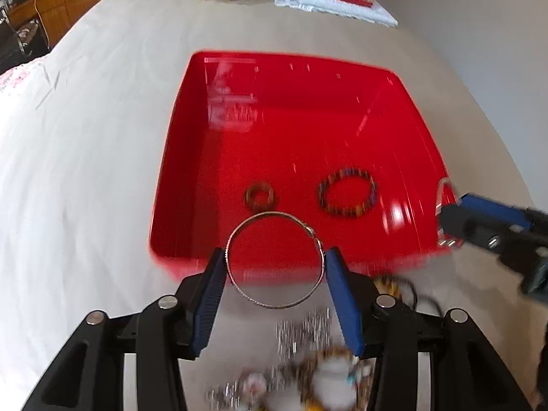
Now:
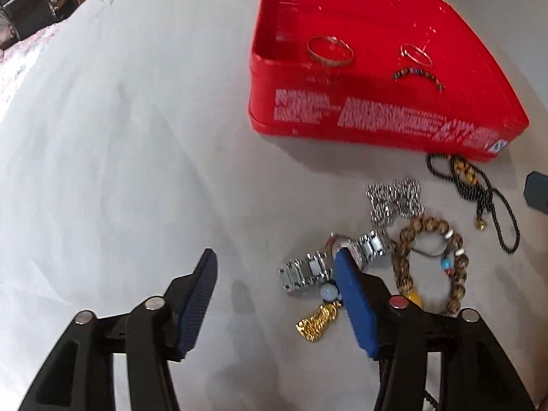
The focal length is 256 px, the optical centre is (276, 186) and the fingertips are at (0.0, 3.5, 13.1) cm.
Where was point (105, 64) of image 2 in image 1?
[50, 176]
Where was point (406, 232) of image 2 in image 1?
[309, 363]
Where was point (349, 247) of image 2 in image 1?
[257, 381]
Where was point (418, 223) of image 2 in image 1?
[321, 355]
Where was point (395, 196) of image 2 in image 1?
[301, 332]
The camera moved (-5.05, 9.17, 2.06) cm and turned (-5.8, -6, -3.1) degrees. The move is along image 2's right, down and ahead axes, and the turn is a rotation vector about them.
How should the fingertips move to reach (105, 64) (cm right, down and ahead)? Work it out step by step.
In image 1: (50, 176)
Lens distortion: too large to triangulate
Depth ≈ 21.3 cm
Right of the camera ≈ -18.8 cm
Down from the camera ≈ -13.6 cm
Offset = (right, down, depth) - fingertips = (-18.8, -13.6, 21.3) - (0.0, 3.5, 13.1) = (-18.8, -17.1, 8.2) cm
Between the fingers? no
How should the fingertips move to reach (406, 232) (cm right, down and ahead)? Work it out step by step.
In image 1: (309, 363)
Lens distortion: too large to triangulate
Depth ≈ 15.4 cm
Right of the camera ≈ 8.7 cm
Down from the camera ≈ 3.0 cm
Offset = (right, down, depth) - fingertips = (8.7, 3.0, 15.4) - (0.0, 3.5, 13.1) = (8.7, -0.5, 2.3) cm
Between the fingers? no
